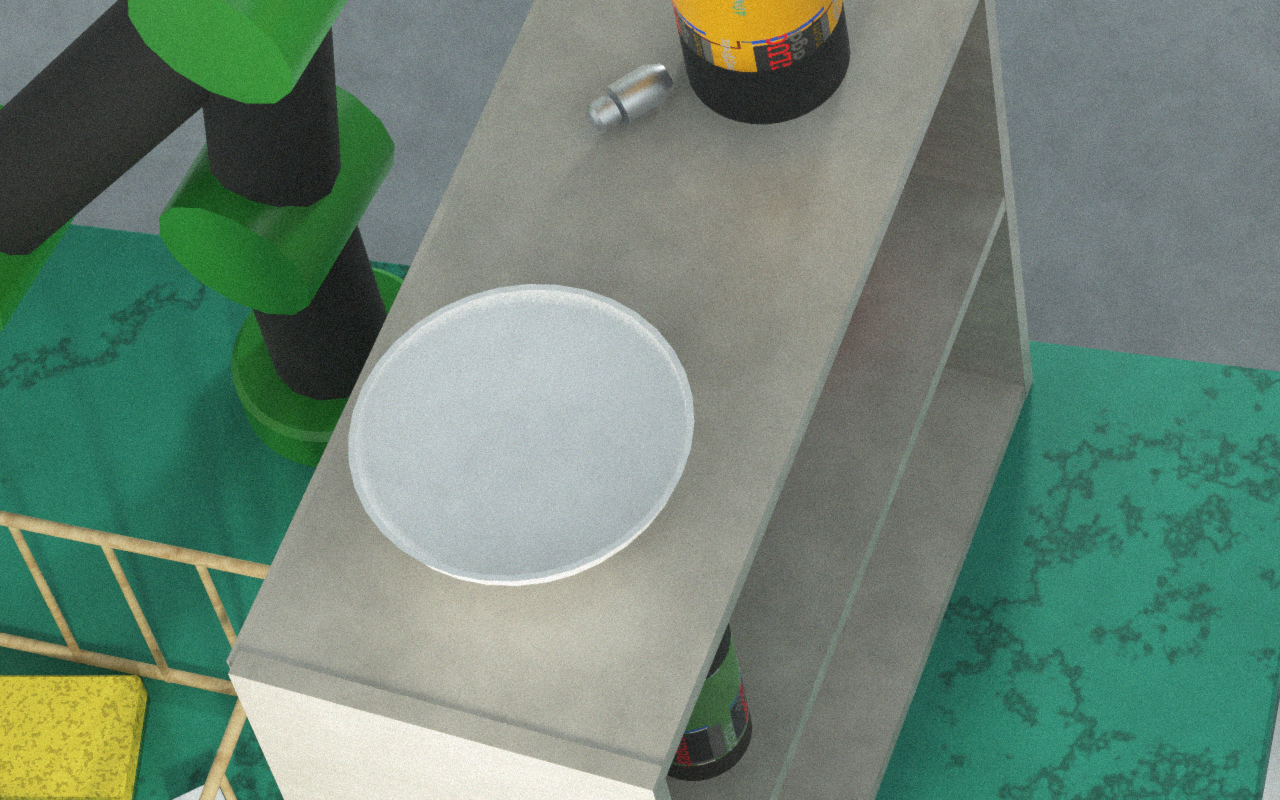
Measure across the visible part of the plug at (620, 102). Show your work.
Real size ~ 4.2 cm
Opposite edges: (590, 121), (668, 74)
Size in the image = sqrt((668 - 590)**2 + (121 - 74)**2) = 91 px
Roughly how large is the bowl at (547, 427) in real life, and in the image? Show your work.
Real size ~ 14.9 cm
Opposite edges: (353, 481), (690, 389)
Size in the image = sqrt((690 - 353)**2 + (481 - 389)**2) = 349 px
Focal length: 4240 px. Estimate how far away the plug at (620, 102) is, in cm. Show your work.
Distance from the camera = focal length * real size / size in the image = 4240 * 4.2 / 91 = 195.7 cm
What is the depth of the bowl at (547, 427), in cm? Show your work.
Distance from the camera = focal length * real size / size in the image = 4240 * 14.9 / 349 = 181.0 cm
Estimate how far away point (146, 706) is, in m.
2.224
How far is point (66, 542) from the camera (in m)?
2.292
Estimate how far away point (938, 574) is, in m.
2.196
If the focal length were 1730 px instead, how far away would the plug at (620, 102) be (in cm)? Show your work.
Distance from the camera = focal length * real size / size in the image = 1730 * 4.2 / 91 = 79.8 cm
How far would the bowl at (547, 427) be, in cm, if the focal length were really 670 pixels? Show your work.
Distance from the camera = focal length * real size / size in the image = 670 * 14.9 / 349 = 28.6 cm
